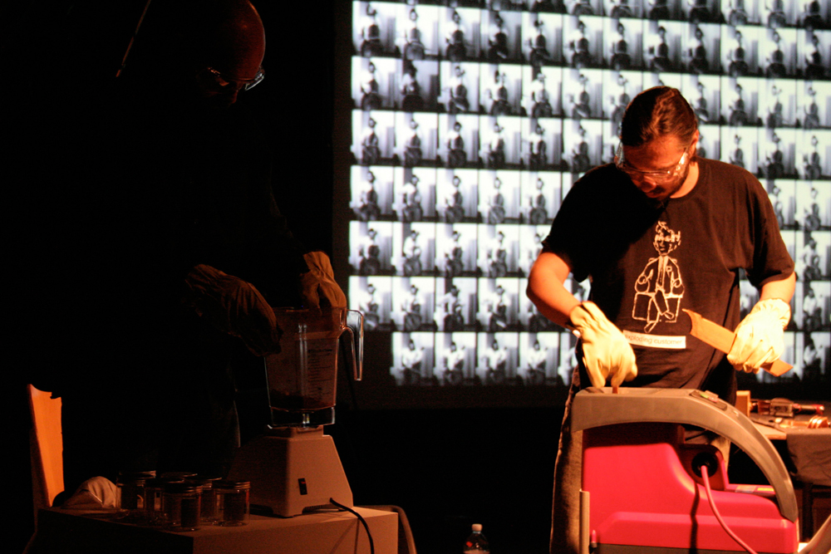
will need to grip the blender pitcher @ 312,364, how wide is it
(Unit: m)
0.198 meters
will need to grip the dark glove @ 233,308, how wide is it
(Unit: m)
0.112 meters
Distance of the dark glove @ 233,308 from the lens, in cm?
227.7 centimeters
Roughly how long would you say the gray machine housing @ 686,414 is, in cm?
39.8 centimeters
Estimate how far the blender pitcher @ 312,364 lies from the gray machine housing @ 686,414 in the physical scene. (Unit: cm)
76.1 centimeters
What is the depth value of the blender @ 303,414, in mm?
2370 millimeters
